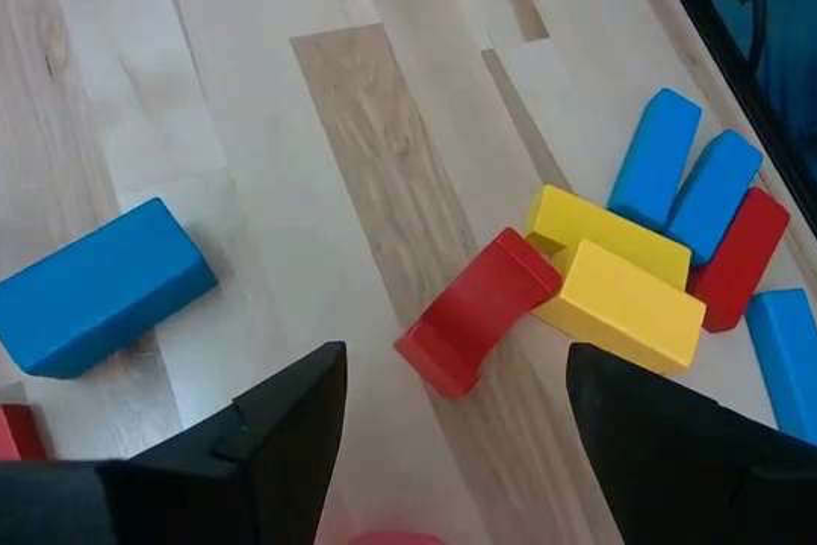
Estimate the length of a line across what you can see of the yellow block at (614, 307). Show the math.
Actual span ~ 6.0 cm
Edge pixels: (563, 280), (694, 349)
Apparent span = sqrt((694 - 563)**2 + (349 - 280)**2) = 148 px
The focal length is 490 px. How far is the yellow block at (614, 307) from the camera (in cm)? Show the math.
Depth = focal length * actual span / apparent span = 490 * 6.0 / 148 = 19.9 cm
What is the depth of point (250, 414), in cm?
7.0
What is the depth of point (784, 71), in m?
0.282
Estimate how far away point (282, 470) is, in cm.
6.8
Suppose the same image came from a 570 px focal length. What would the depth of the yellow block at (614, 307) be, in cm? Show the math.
Depth = focal length * actual span / apparent span = 570 * 6.0 / 148 = 23.1 cm
